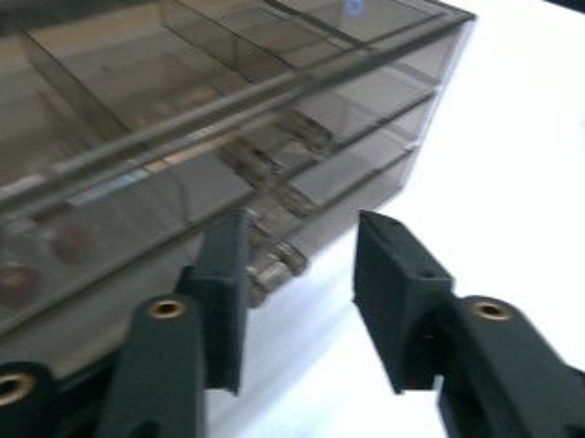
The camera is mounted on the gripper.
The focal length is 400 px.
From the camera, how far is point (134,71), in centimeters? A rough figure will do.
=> 22
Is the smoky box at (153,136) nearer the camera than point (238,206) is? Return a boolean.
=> True
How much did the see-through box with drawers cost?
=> The photo can't show its price.
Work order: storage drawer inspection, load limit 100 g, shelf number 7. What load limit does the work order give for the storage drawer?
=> 100 g
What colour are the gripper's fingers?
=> The gripper's fingers are black.
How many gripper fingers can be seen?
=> There are two gripper fingers in view.
